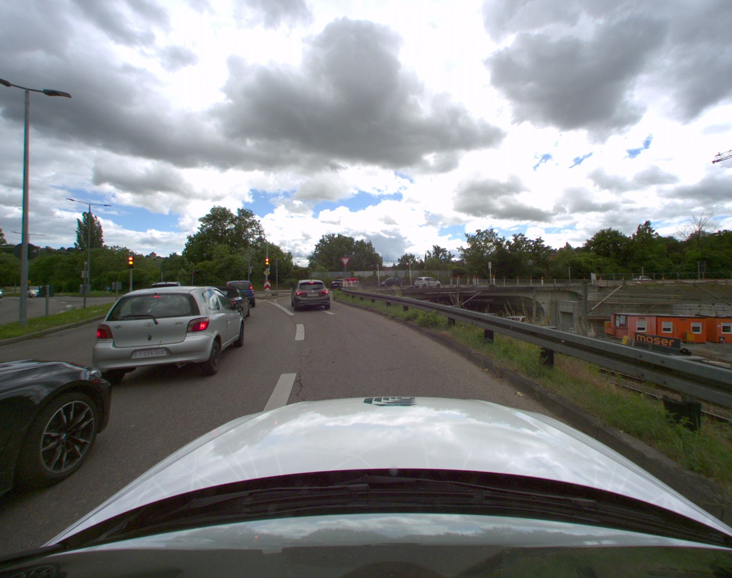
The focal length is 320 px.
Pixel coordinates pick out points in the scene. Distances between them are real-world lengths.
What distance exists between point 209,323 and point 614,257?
73.5m

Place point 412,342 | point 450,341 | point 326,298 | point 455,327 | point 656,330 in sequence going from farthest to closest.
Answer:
point 656,330 > point 326,298 > point 455,327 > point 412,342 > point 450,341

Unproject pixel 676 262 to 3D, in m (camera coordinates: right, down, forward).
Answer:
(58.98, -4.86, 56.23)

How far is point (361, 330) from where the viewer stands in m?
9.62

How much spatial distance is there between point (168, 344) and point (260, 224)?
180ft

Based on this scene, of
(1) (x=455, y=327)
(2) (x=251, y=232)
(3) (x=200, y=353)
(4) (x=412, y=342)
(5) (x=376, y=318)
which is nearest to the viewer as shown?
(3) (x=200, y=353)

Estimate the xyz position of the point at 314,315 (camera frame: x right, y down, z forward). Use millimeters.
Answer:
(-2160, 1104, 13563)

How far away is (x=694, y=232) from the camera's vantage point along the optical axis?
56.0 meters

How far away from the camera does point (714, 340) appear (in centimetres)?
3206

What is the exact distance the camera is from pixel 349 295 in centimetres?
2189

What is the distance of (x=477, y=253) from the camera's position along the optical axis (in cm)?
5719

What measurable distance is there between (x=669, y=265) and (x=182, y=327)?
7639 centimetres

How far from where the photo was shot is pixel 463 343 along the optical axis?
6.72 metres

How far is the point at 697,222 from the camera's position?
5712cm

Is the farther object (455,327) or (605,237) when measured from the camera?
(605,237)

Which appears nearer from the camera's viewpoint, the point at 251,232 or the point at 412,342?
the point at 412,342

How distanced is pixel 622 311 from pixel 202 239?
6359 cm

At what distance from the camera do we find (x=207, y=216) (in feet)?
172

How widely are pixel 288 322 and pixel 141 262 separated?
7318cm

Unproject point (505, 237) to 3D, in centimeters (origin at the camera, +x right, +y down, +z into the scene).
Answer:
(2672, -975, 5857)

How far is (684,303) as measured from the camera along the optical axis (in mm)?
40101

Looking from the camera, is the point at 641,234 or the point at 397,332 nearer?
the point at 397,332

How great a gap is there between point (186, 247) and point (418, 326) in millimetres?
58152
